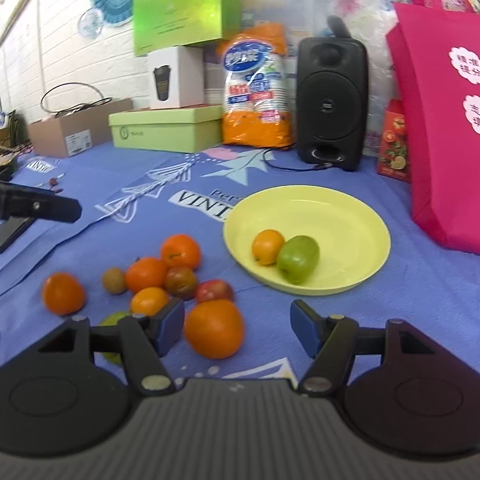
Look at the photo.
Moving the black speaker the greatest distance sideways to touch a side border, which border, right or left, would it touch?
Left
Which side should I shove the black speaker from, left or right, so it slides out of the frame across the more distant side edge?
Right
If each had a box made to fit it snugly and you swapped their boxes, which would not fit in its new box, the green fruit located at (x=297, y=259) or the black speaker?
The black speaker
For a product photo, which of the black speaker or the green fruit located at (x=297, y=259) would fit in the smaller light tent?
The green fruit
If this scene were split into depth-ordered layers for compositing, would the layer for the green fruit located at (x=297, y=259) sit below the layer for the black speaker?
No
